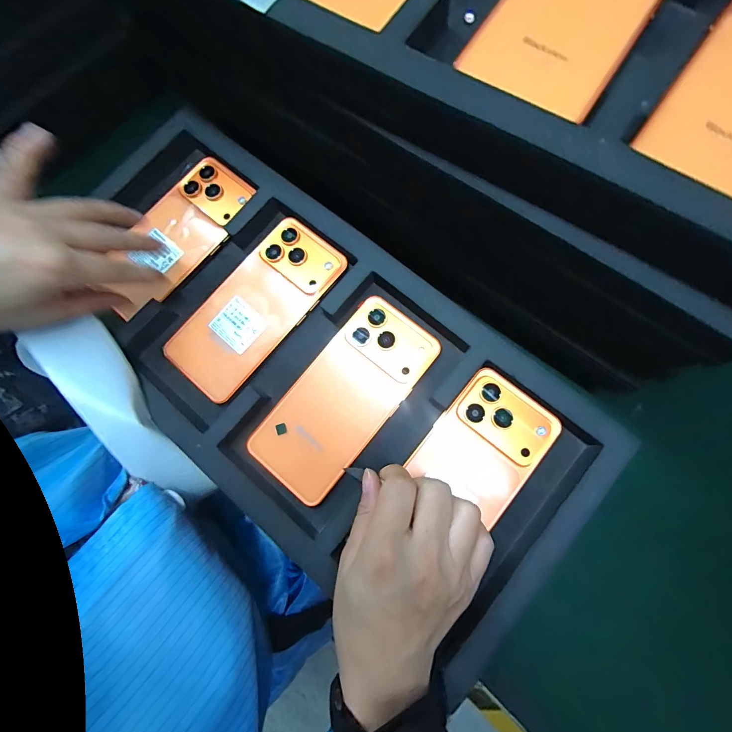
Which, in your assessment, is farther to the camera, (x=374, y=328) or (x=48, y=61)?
(x=48, y=61)

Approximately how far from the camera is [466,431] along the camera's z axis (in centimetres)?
26.5

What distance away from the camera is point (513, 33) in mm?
181

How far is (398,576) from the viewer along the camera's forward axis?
0.185 meters

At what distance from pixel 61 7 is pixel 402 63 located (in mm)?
357

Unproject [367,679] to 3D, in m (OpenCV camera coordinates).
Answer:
(0.001, 0.167, 0.188)

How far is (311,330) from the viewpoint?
11.99 inches

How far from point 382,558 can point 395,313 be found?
7.01 inches

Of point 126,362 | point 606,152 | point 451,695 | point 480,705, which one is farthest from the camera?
point 480,705

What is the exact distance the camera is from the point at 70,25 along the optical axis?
0.318 metres

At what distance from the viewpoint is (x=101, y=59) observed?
13.46 inches

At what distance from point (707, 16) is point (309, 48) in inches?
8.64

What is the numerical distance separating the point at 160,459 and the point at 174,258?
175 millimetres

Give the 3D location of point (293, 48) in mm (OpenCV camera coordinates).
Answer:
(-39, -174, 188)

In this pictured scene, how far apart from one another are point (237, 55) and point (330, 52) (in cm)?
9.7

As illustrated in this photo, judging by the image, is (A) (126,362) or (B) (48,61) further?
(B) (48,61)

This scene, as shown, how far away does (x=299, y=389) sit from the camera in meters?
0.283

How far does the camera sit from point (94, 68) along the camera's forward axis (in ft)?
1.140

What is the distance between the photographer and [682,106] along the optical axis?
16.4 cm

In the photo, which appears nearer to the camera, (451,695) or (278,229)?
(451,695)

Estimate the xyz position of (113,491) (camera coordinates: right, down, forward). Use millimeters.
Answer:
(-169, 84, 240)

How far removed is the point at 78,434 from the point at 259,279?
0.570 ft

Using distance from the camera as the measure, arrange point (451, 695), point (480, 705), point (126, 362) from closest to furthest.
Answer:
point (451, 695) → point (126, 362) → point (480, 705)
